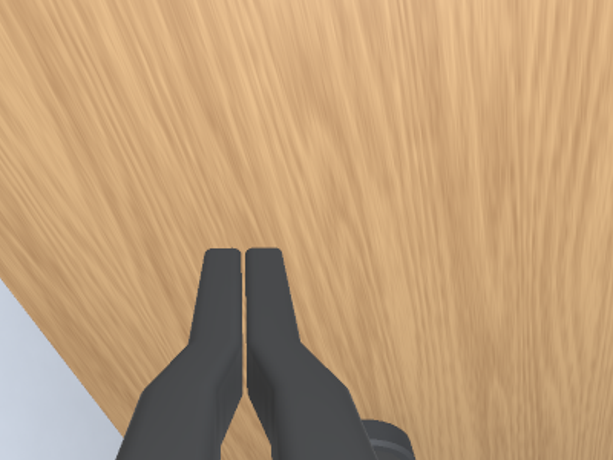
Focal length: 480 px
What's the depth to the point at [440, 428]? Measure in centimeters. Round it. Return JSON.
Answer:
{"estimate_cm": 42}
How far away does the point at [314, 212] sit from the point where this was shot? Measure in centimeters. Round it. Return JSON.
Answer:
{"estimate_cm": 28}
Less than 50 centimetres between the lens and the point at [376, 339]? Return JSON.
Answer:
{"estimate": true}
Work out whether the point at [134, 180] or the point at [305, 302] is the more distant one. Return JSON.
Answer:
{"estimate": "point at [305, 302]"}
